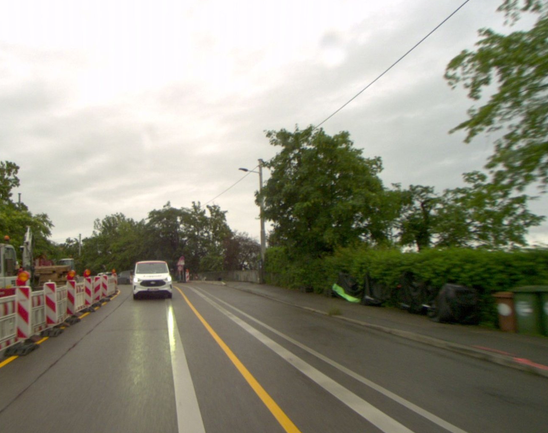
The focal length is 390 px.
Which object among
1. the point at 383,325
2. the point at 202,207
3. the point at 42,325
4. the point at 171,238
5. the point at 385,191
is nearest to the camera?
the point at 42,325

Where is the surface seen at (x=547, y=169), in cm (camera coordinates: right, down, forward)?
(634, -100, 1191)

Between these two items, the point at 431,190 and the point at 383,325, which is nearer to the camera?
the point at 383,325

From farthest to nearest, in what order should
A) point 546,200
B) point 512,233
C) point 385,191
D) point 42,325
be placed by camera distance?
point 385,191 → point 512,233 → point 546,200 → point 42,325

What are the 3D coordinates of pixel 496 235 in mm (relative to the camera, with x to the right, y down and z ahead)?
(8779, 984, 19332)

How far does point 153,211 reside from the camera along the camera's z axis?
51210 mm

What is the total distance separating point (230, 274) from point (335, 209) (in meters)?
20.3

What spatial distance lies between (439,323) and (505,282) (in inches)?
66.5

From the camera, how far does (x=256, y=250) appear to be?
35948 mm

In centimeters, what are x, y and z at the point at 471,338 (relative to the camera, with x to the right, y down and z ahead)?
(399, 264, 935)

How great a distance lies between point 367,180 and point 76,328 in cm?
1508

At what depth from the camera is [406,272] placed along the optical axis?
12.6 meters

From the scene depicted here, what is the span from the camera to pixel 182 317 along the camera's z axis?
12.2m

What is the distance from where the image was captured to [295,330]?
33.5 feet

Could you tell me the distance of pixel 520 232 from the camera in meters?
19.4

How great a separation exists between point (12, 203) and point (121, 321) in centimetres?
3232

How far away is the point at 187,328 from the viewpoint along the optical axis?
10.1 meters

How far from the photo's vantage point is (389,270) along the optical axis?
522 inches

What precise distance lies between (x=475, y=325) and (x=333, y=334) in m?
3.08

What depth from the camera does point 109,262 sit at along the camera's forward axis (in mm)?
57501

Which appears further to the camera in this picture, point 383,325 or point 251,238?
point 251,238

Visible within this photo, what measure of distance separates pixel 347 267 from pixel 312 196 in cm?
445

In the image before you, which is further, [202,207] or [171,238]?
[171,238]
